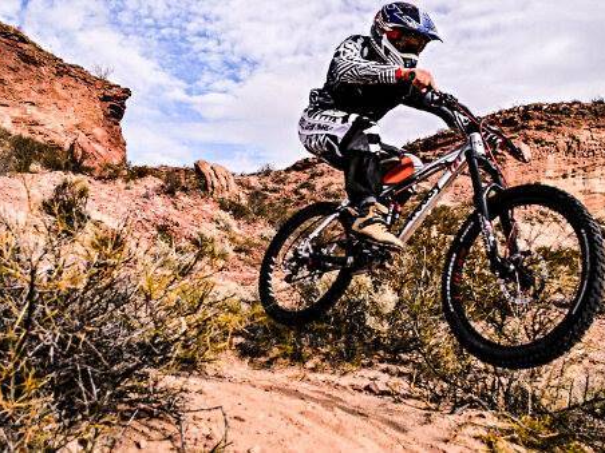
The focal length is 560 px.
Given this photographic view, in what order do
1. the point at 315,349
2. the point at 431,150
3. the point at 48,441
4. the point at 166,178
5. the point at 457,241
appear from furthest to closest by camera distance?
1. the point at 431,150
2. the point at 166,178
3. the point at 315,349
4. the point at 457,241
5. the point at 48,441

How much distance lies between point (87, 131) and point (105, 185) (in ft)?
41.6

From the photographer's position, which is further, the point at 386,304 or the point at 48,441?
the point at 386,304

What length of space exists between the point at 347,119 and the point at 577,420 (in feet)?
10.2

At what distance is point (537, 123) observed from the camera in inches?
936

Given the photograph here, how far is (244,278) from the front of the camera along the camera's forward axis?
28.4 ft

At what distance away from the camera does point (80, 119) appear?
24.3 m

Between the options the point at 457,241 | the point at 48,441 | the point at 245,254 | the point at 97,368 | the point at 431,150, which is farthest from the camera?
the point at 431,150

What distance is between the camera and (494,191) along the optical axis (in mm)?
4294

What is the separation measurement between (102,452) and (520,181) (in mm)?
20999

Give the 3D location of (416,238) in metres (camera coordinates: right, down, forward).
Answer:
(1.64, 0.17, 8.17)

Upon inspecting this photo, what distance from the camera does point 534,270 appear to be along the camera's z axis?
12.9 feet

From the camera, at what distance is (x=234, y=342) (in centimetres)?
562

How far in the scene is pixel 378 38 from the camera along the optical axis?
15.7 feet

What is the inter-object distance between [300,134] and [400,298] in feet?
7.25

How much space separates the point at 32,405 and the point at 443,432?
9.45ft

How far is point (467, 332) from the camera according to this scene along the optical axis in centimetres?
416

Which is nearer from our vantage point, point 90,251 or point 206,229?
point 90,251

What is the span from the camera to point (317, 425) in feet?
11.8

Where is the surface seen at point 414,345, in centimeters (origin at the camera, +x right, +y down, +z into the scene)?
(111, 119, 568)

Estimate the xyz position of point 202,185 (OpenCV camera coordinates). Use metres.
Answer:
(-2.54, -1.06, 14.07)

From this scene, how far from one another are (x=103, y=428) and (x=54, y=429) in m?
0.23

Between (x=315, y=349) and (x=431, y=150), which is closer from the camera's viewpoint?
(x=315, y=349)
